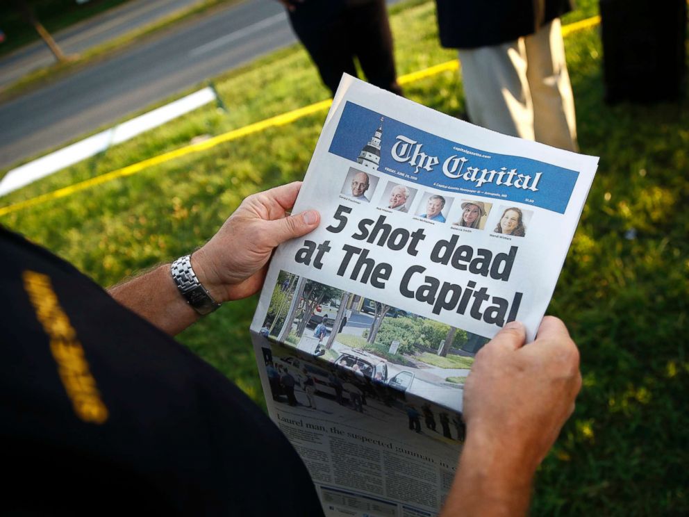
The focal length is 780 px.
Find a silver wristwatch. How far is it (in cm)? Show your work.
Position in the image: (192, 286)
Edge pixels: (175, 260), (209, 313)
Span in the image = √((209 - 175)² + (313 - 260)²) = 63 px
Real span ≈ 6.5 cm
Depth = focal length · real span / span in the image = 780 · 6.5 / 63 = 80.5 cm
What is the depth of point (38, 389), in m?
0.489
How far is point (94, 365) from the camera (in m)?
0.513
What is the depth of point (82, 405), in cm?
49.8
